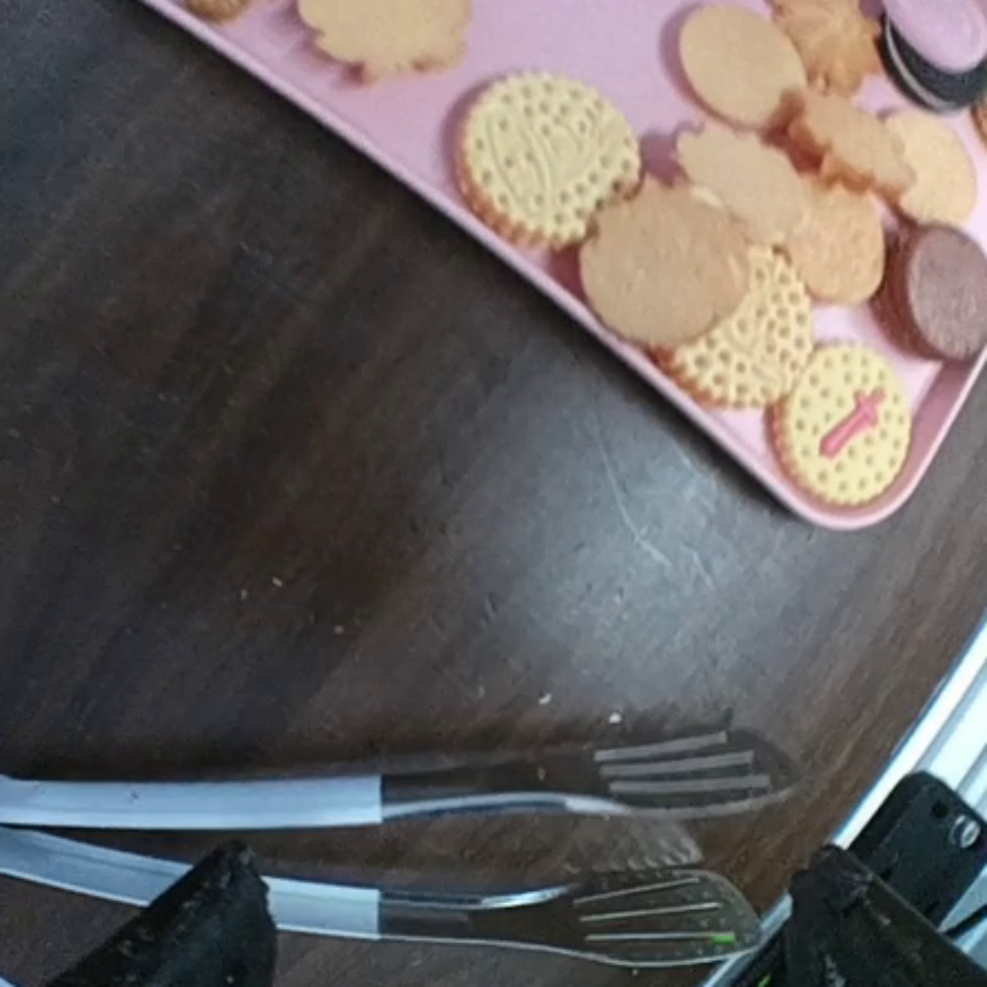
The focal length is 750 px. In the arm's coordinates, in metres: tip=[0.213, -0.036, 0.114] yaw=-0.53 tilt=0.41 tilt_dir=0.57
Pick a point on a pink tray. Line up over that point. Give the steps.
Pink tray: pixel (588, 16)
Spot straight below the gripper: (456, 679)
Gap right in the image ≈ 0.036 m
Gap up in the image ≈ 0.187 m
Image right, in the arm's axes = (cos(yaw), sin(yaw)) = (cos(-0.53), sin(-0.53)) = (0.863, -0.506)
Image up, in the arm's axes = (-sin(yaw), cos(yaw)) = (0.506, 0.863)
Move = gap right * image right + gap up * image up = 0.036 * (0.863, -0.506) + 0.187 * (0.506, 0.863) = (0.126, 0.143) m
Goal = tip + move = (0.213, -0.036) + (0.126, 0.143) = (0.339, 0.107) m
Length of the move = sqrt(0.126^2 + 0.143^2) = 0.191 m
Lined up before the move (within 0.02 m)? 0.191 >= 0.02, so no
